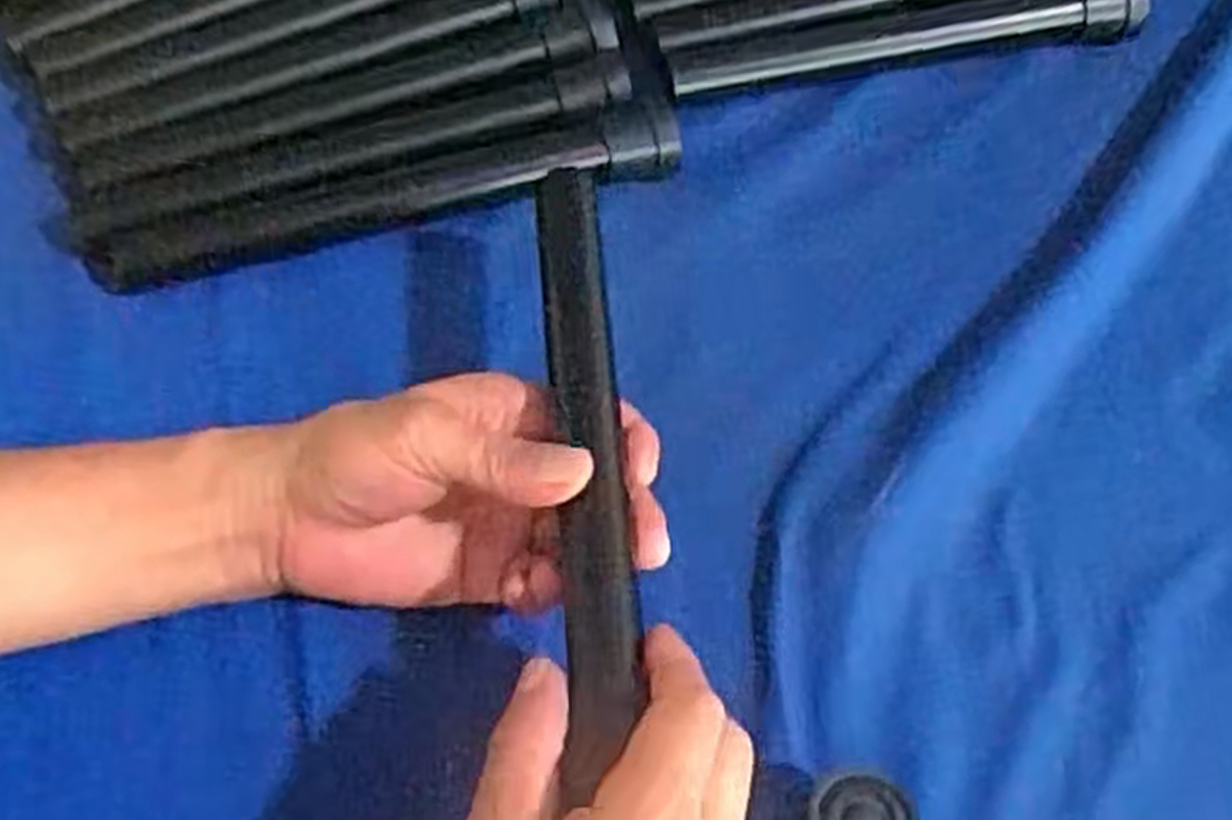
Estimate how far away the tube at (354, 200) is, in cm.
54.5
